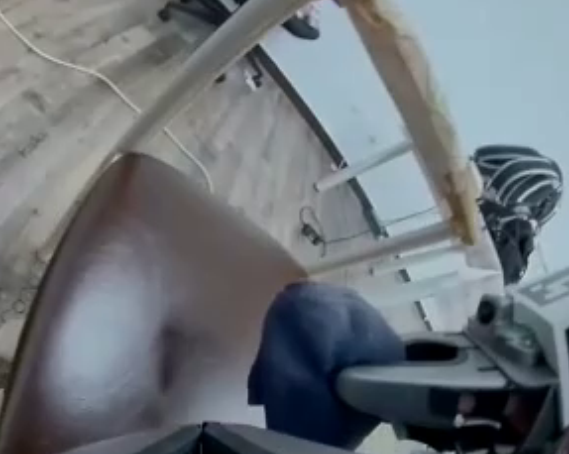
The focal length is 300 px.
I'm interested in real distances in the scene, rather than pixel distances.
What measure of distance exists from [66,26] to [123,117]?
40.2 centimetres

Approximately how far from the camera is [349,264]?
475 mm

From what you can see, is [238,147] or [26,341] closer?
[26,341]

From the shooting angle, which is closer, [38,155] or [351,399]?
[351,399]

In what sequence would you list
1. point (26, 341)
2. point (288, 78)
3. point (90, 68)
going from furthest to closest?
1. point (288, 78)
2. point (90, 68)
3. point (26, 341)

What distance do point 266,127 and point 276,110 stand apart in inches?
11.64

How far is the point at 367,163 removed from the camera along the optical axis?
177.3cm

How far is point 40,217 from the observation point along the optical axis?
1.680 ft

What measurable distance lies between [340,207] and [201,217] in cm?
189.3

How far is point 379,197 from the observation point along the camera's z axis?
258.1 centimetres

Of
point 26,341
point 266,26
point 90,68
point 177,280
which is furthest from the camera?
point 90,68

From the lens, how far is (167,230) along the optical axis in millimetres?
282

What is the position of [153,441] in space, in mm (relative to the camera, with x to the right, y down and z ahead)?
(-38, 67, 73)

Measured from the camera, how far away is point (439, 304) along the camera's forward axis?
1.018 meters

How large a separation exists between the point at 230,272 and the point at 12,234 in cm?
48.9

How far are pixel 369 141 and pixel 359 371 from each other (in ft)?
7.686

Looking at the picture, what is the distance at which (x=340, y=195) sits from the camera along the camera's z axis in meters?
2.257

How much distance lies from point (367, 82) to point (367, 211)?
105.4 centimetres

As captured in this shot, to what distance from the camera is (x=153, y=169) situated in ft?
0.981

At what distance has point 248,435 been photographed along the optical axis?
0.273 ft

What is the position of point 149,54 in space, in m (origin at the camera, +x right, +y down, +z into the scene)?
(-0.479, -0.697, 1.047)

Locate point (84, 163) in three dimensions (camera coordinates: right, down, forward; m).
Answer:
(-0.490, -0.182, 0.654)

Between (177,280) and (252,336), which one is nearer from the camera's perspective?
(177,280)
